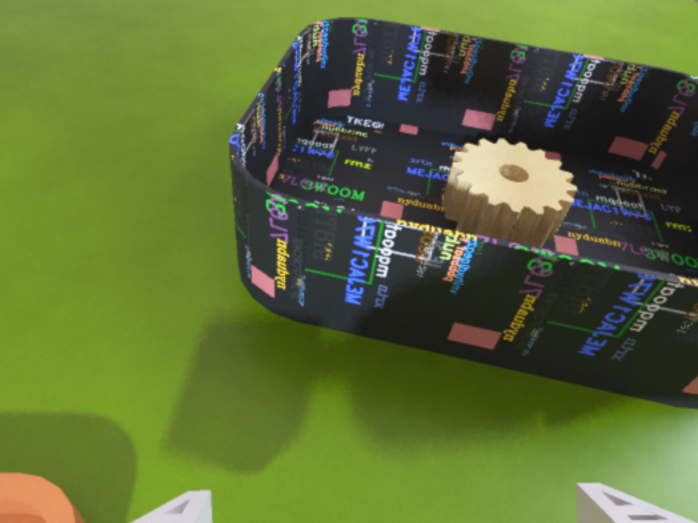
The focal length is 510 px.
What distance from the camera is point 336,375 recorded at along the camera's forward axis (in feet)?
0.570

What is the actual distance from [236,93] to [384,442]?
0.728 feet

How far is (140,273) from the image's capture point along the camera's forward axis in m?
0.196

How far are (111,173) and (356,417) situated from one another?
16.2 cm

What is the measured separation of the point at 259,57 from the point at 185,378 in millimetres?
240

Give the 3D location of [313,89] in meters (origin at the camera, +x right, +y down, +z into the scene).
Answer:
(-0.018, -0.089, 0.263)

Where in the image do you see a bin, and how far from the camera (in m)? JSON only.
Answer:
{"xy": [493, 297], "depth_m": 0.159}

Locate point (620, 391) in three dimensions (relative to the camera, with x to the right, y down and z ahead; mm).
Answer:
(94, 45, 180)

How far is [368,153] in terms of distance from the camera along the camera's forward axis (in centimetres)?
26.3

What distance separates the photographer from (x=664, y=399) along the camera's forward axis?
178 millimetres

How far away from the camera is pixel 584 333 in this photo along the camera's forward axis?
0.163m

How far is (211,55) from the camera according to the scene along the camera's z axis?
32.9 cm

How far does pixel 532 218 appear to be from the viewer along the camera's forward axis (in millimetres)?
209

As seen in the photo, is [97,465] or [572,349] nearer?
[97,465]

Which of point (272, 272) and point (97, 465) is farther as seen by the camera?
point (272, 272)

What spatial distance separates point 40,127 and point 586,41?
39.3 centimetres

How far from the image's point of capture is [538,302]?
0.157 m

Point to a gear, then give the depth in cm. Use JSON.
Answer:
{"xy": [505, 200], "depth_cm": 21.0}
